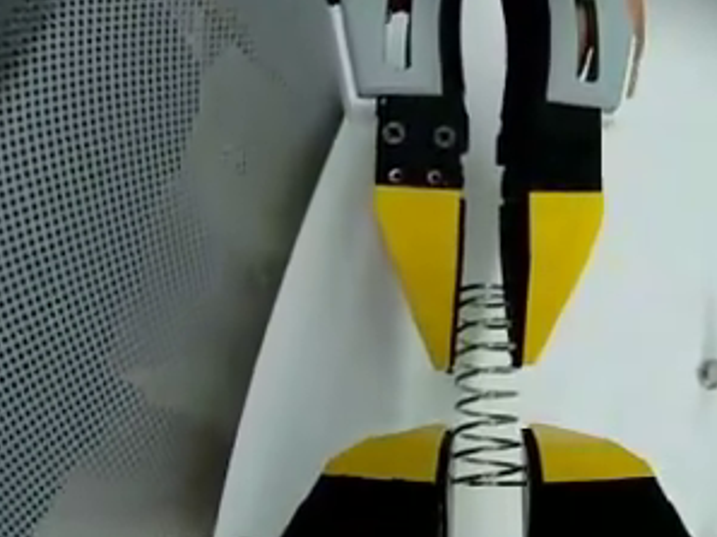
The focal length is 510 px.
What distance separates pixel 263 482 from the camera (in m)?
0.21

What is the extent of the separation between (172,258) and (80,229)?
5.3cm

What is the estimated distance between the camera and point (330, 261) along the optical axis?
250 millimetres

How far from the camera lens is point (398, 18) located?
4.45 inches

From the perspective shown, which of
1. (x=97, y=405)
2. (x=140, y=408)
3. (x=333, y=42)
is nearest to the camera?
(x=97, y=405)

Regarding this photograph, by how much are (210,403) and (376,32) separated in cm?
21.3

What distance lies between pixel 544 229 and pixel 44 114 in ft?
0.59

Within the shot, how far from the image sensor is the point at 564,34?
0.359 feet

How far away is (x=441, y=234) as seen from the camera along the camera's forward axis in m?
0.12

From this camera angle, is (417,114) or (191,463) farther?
(191,463)

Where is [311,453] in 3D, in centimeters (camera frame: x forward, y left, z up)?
(21.9, 2.4, -8.3)

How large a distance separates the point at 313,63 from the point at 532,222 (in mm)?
199

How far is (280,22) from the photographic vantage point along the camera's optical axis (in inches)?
9.71

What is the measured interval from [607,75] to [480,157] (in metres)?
0.16

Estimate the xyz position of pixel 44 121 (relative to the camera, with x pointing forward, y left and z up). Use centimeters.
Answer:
(16.3, 12.4, 4.9)

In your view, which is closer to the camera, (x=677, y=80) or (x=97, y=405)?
(x=97, y=405)

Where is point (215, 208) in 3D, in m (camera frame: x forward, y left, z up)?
(0.249, 0.073, 0.028)

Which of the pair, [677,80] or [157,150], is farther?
[677,80]

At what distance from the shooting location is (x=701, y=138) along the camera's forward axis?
262 mm

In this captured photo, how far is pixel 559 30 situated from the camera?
0.11m

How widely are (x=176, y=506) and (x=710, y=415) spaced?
27.7 centimetres

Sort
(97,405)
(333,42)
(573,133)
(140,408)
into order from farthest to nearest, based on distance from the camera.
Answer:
(333,42)
(140,408)
(97,405)
(573,133)

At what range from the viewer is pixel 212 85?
0.23 meters
